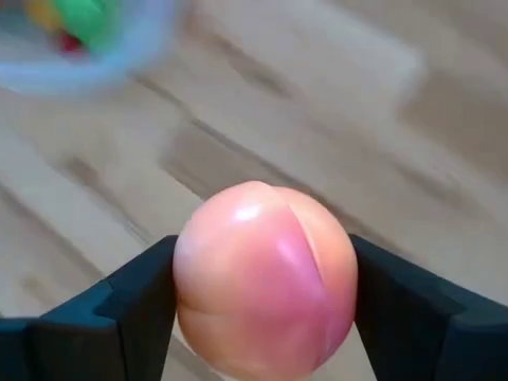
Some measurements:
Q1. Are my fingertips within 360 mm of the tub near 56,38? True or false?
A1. True

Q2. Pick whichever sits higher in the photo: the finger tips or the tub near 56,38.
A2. In the photo, the tub near 56,38 appears higher than the finger tips.

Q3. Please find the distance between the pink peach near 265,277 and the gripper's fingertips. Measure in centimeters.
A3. The fingertips are 3.0 cm from the pink peach near 265,277.

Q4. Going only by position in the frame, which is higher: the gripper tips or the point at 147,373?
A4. The gripper tips are higher in the frame.

